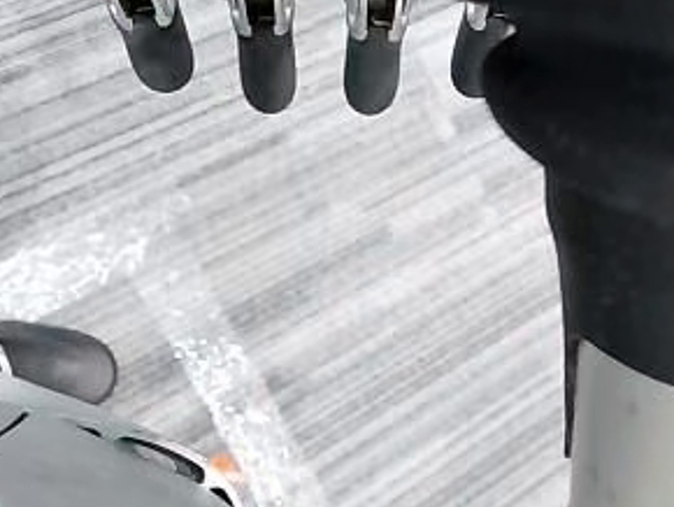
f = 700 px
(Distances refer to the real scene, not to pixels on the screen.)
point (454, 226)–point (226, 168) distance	219mm
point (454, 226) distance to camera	660mm
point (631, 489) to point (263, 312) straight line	526mm
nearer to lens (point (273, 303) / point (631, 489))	Point (631, 489)
